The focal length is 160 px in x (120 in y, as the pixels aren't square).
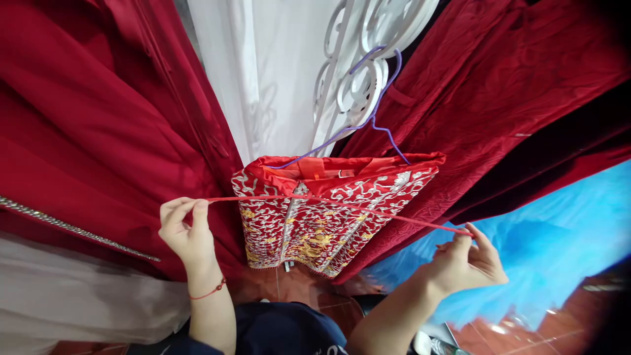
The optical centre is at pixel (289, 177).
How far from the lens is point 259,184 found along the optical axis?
27.4 centimetres

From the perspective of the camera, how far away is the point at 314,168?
0.275m

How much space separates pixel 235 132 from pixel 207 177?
31.3 cm

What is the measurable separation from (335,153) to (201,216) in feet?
1.673

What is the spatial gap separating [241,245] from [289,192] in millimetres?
570

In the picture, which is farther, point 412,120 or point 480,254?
point 412,120

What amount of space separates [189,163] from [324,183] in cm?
25.5

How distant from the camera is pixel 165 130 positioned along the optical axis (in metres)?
0.230

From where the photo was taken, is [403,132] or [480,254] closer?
[480,254]

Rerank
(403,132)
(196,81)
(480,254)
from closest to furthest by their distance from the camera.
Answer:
(480,254) < (196,81) < (403,132)

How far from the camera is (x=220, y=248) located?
0.670 metres

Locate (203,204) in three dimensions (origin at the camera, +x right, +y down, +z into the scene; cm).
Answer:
(-12.2, 5.0, 22.0)

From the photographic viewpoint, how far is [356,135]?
0.490 m

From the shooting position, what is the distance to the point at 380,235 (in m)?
0.497

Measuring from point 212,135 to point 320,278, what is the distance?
144.4cm

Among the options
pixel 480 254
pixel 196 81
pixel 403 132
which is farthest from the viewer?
pixel 403 132

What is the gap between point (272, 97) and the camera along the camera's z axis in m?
0.515

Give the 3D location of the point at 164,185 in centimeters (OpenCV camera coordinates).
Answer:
(-22.2, 1.8, 27.5)

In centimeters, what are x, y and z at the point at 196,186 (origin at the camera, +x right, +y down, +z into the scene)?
(-20.2, 2.4, 33.7)

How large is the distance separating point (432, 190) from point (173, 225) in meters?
0.502

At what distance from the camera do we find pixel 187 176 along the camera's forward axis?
1.000 feet

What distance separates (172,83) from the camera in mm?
229
